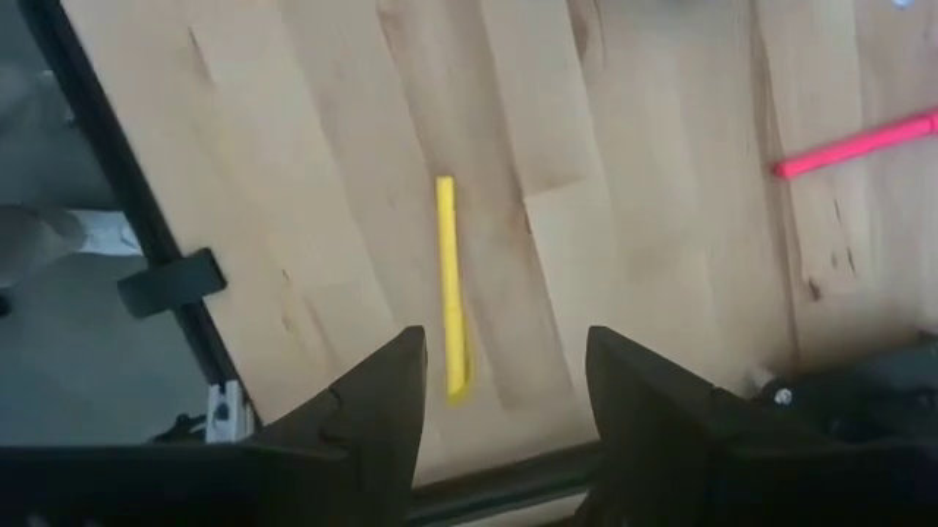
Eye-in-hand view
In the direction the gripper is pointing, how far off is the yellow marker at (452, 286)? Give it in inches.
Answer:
around 6.2 in
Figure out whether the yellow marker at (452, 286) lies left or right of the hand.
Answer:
left
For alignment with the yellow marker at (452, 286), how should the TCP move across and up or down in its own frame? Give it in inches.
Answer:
left by 0.7 in, then down by 2.0 in
